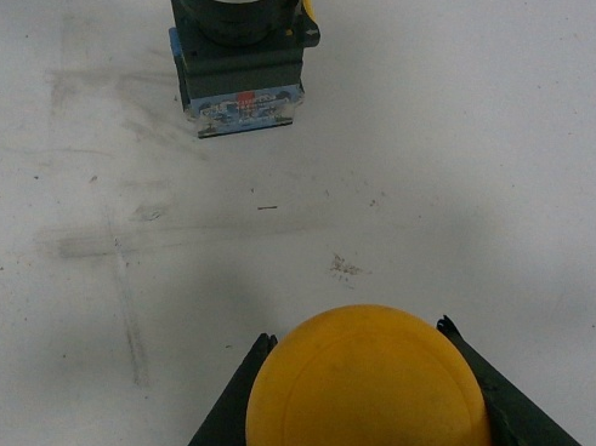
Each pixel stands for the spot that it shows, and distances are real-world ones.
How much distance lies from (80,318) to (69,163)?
0.049 metres

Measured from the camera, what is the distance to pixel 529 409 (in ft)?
0.238

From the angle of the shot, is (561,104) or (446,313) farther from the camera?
(561,104)

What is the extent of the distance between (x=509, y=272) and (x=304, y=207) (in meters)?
0.070

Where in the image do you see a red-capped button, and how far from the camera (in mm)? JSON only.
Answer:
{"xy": [237, 26], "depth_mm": 113}

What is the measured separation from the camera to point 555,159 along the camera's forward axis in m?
0.170

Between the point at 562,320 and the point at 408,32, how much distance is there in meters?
0.113

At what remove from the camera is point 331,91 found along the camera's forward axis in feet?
0.550

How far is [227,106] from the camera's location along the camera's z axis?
0.142m

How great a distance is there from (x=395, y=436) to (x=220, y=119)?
10.8 cm

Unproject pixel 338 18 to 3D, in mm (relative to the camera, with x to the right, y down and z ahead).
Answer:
(15, -74, 176)

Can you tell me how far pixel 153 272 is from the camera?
144 mm

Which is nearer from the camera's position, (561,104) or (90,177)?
(90,177)

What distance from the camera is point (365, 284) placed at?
150 mm

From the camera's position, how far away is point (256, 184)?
0.510ft

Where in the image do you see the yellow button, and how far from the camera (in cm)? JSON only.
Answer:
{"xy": [369, 411], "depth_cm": 6.9}

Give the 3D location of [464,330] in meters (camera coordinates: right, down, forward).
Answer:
(0.052, 0.033, 0.149)

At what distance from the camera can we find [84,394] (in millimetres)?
133

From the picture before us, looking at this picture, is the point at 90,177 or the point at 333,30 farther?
the point at 333,30
